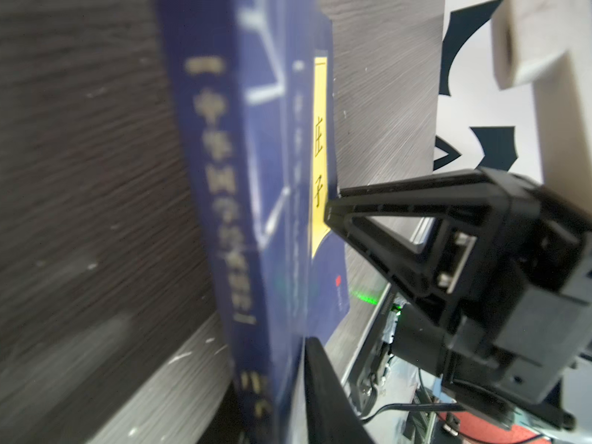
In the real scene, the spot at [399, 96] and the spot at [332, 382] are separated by 25.0 cm, point to point.
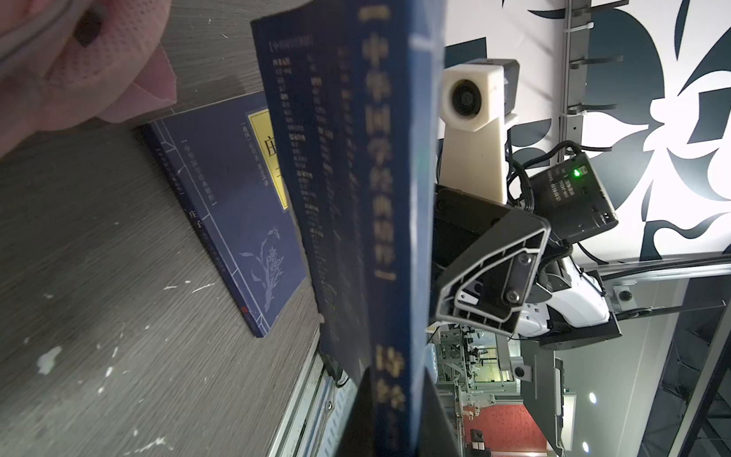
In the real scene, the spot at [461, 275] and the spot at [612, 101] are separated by 64.0 cm, point to point.
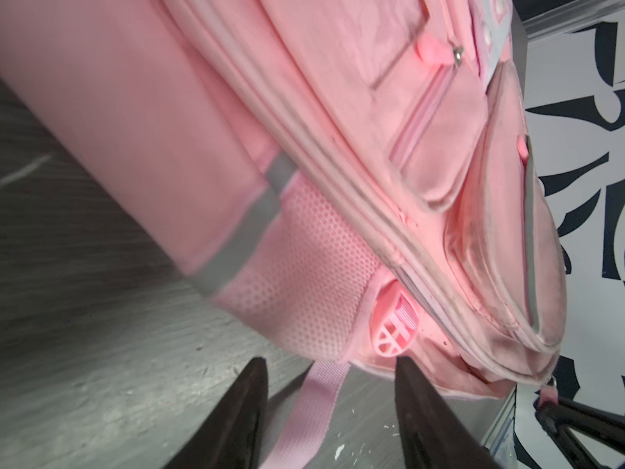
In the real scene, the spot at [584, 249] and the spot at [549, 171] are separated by 16.0 cm, point to point.
